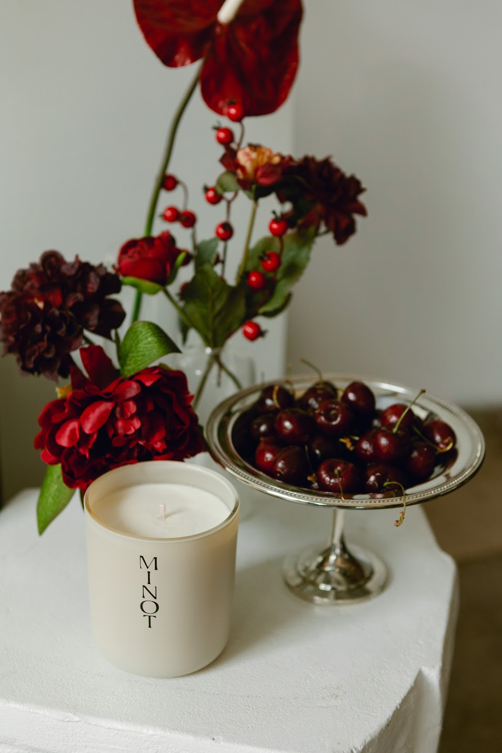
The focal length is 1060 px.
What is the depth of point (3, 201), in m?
0.83
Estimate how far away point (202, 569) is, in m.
0.57
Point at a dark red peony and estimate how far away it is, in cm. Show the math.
Pixel: (118, 421)
Edges: (36, 438), (190, 406)
Size in pixels = sqrt((190 - 36)**2 + (438 - 406)**2) = 157 px
Physical size ~ 8.9 cm
Depth = focal length * physical size / size in pixels = 1060 * 8.9 / 157 = 60.1 cm
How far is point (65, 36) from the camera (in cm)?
79.9
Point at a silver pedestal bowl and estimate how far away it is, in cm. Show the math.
Pixel: (336, 556)
Edges: (232, 475), (479, 468)
Size in pixels = sqrt((479 - 232)**2 + (475 - 468)**2) = 247 px
Physical size ~ 15.6 cm
Depth = focal length * physical size / size in pixels = 1060 * 15.6 / 247 = 66.9 cm
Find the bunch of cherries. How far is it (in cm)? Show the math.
Pixel: (344, 440)
Edges: (247, 428), (454, 453)
Size in pixels = sqrt((454 - 247)**2 + (453 - 428)**2) = 209 px
Physical size ~ 12.4 cm
Depth = focal length * physical size / size in pixels = 1060 * 12.4 / 209 = 62.9 cm
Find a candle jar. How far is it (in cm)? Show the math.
Pixel: (161, 565)
Edges: (160, 676), (161, 461)
Size in pixels = sqrt((161 - 160)**2 + (676 - 461)**2) = 215 px
Physical size ~ 11.8 cm
Depth = focal length * physical size / size in pixels = 1060 * 11.8 / 215 = 58.2 cm
